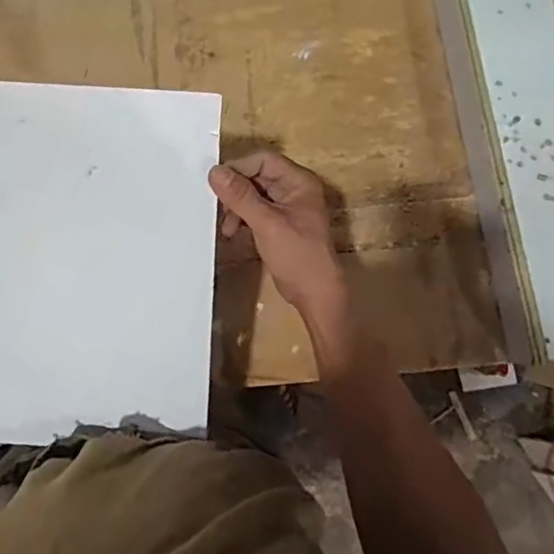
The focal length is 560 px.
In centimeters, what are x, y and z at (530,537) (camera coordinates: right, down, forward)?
(59.1, 60.0, 143.5)

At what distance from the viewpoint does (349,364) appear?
41.1 centimetres

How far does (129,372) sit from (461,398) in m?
1.140

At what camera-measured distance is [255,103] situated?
66.5 cm

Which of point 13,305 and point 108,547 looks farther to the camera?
point 13,305

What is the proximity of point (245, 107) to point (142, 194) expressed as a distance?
0.978ft

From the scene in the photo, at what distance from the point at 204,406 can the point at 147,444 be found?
5.8 centimetres

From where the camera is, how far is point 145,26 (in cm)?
67.1

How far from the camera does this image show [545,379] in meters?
1.393

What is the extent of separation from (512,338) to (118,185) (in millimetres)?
464

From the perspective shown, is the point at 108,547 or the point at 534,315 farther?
the point at 534,315

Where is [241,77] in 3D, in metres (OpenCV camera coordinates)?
(-0.045, -0.251, 0.669)

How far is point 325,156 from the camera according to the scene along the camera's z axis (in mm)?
666

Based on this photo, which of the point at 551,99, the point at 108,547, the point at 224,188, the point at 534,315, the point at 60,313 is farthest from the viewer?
the point at 551,99

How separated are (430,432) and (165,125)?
28.9cm

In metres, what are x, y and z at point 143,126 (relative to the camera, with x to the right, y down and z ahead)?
(-0.097, -0.109, 0.388)

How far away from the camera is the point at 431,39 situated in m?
0.687

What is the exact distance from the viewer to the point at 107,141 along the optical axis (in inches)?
15.45

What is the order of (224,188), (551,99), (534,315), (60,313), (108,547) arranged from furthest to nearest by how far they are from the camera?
(551,99)
(534,315)
(60,313)
(224,188)
(108,547)

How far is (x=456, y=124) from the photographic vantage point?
0.673m

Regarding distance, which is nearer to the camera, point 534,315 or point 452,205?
point 534,315

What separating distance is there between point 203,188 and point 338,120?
32.6 centimetres

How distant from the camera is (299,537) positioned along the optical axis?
343mm
